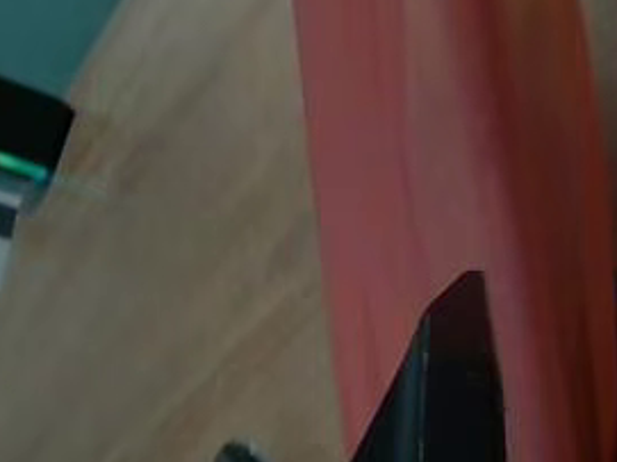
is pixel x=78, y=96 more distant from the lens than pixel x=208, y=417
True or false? true
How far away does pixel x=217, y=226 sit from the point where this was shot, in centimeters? 33.4 centimeters
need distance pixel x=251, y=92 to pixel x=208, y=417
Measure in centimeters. 12.5 centimeters
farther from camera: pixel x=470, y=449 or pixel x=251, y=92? pixel x=251, y=92
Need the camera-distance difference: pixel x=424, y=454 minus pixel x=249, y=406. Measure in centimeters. -19.8 centimeters
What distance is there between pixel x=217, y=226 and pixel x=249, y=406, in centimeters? 8.5 centimeters
